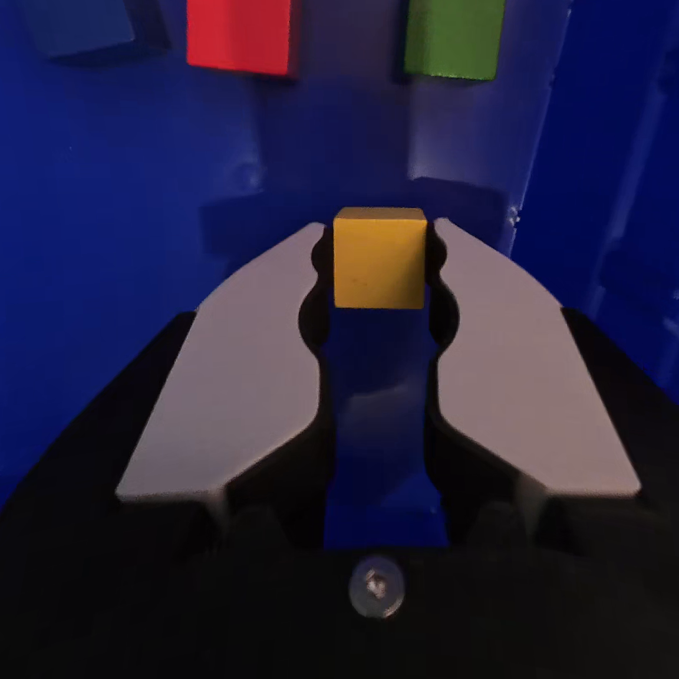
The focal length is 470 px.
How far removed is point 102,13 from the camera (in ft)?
0.356

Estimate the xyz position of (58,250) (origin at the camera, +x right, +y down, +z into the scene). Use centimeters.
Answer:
(-9.2, -3.2, 16.4)

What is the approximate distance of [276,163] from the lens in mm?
148

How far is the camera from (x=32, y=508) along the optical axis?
7.0 cm

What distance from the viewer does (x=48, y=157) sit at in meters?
0.150

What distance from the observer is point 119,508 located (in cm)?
6.9

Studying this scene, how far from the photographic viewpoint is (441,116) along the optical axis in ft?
0.456

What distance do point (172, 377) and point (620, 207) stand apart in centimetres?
10.5

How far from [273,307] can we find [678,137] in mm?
92

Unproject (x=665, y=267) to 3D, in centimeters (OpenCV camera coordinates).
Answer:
(6.9, -1.5, 9.3)

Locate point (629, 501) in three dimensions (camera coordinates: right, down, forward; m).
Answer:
(0.038, 0.020, 0.064)

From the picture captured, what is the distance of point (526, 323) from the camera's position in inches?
3.51

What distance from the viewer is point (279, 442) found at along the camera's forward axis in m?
0.074

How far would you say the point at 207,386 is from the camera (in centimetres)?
8.4

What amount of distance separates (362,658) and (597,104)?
0.129 metres
